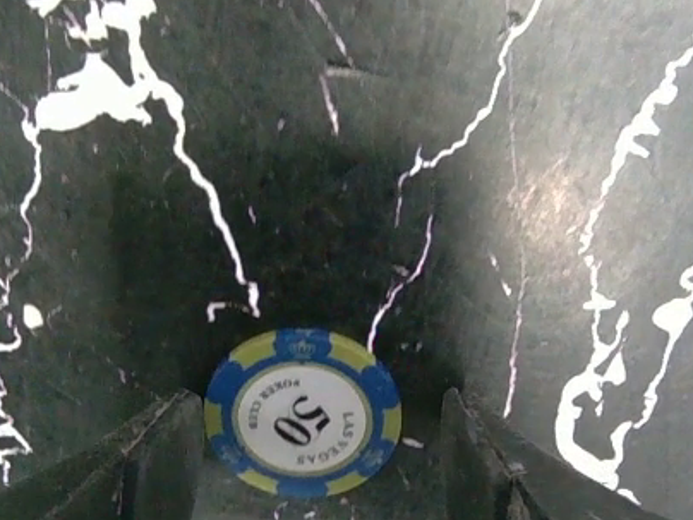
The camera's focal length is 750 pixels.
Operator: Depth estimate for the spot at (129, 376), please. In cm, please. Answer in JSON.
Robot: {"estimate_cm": 14.8}
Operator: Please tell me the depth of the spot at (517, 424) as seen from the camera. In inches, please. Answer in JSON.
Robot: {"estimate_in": 6.0}
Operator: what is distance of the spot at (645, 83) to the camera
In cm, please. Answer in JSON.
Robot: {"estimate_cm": 12.4}
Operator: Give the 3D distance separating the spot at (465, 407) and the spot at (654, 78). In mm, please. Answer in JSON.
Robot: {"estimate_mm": 63}
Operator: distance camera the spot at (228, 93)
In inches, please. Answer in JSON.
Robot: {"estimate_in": 4.9}
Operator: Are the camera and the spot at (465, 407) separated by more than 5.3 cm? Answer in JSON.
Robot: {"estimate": true}
